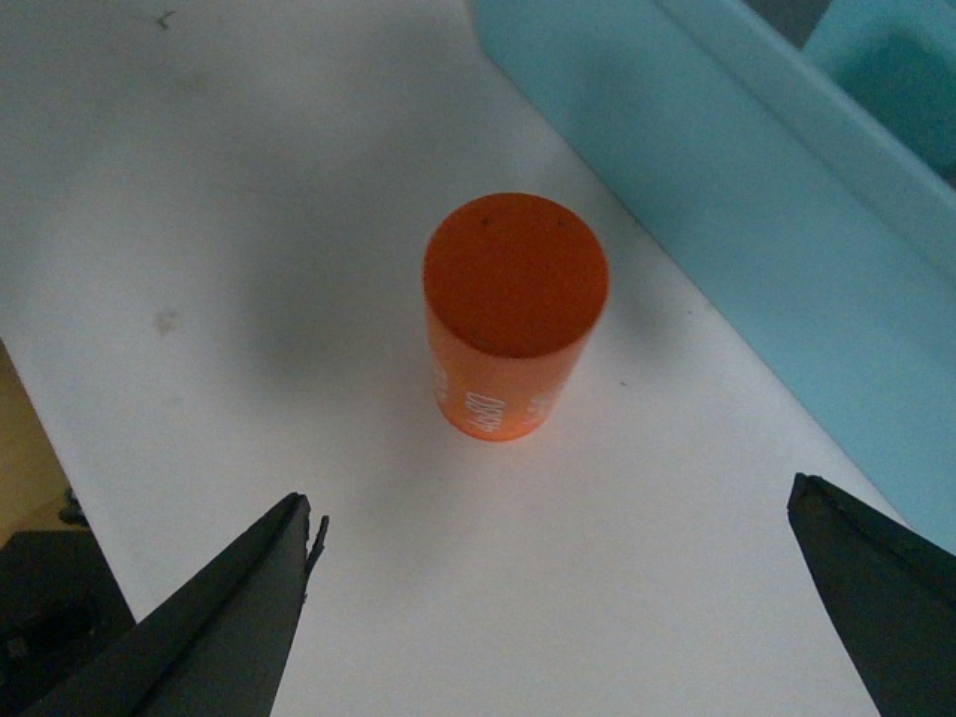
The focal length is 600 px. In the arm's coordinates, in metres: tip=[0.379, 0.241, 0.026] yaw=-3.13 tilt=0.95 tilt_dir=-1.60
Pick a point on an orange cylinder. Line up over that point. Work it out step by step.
Orange cylinder: at (516, 280)
Spot straight below the gripper: (477, 566)
Offset right in the image: about 0.002 m
Offset up in the image: about 0.058 m
Image right, in the arm's axes = (cos(yaw), sin(yaw)) = (cos(-3.13), sin(-3.13)) = (-1.000, -0.012)
Image up, in the arm's axes = (-sin(yaw), cos(yaw)) = (0.012, -1.000)
Move = offset right * image right + offset up * image up = 0.002 * (-1.000, -0.012) + 0.058 * (0.012, -1.000) = (-0.001, -0.058) m
Target = tip + move = (0.379, 0.241) + (-0.001, -0.058) = (0.378, 0.183) m
Length of the move = sqrt((-0.001)^2 + (-0.058)^2) = 0.058 m
Lined up before the move (within 0.02 m)? 0.058 >= 0.02, so no
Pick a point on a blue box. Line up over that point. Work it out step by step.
Blue box: at (787, 202)
Spot straight below the gripper: (477, 566)
Offset right in the image: about 0.077 m
Offset up in the image: about 0.087 m
Image right, in the arm's axes = (cos(yaw), sin(yaw)) = (cos(-3.13), sin(-3.13)) = (-1.000, -0.012)
Image up, in the arm's axes = (-sin(yaw), cos(yaw)) = (0.012, -1.000)
Move = offset right * image right + offset up * image up = 0.077 * (-1.000, -0.012) + 0.087 * (0.012, -1.000) = (-0.076, -0.088) m
Target = tip + move = (0.379, 0.241) + (-0.076, -0.088) = (0.303, 0.153) m
Length of the move = sqrt((-0.076)^2 + (-0.088)^2) = 0.116 m
Lined up before the move (within 0.02 m)? 0.116 >= 0.02, so no
